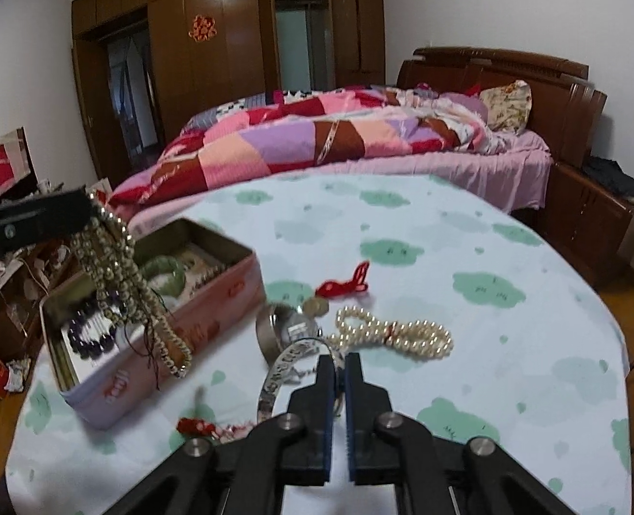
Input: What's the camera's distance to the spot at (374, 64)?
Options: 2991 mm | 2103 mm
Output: 2991 mm
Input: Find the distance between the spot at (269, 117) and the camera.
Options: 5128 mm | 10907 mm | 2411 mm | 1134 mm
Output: 1134 mm
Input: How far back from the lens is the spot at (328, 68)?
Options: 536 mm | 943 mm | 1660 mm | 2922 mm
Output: 2922 mm
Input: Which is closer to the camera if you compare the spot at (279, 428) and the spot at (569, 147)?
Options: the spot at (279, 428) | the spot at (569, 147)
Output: the spot at (279, 428)
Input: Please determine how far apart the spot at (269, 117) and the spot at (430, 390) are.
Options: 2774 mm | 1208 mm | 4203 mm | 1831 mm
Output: 1208 mm
